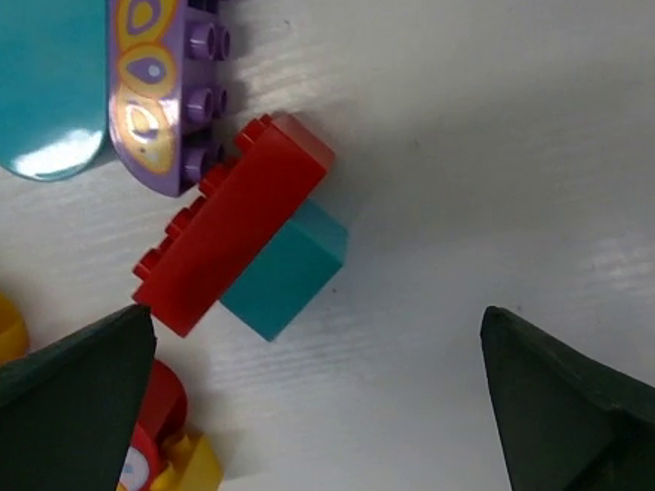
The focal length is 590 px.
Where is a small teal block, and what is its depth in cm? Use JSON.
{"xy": [303, 255], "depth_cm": 15.7}
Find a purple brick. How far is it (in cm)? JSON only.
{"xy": [170, 42], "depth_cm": 14.1}
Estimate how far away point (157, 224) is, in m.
0.19
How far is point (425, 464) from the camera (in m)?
0.21
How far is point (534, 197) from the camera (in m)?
0.18
